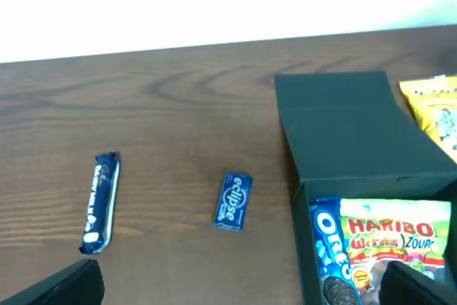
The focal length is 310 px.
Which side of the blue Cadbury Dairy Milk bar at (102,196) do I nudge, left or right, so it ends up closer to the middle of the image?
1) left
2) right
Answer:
1
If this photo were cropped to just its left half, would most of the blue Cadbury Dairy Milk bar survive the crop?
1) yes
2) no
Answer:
1
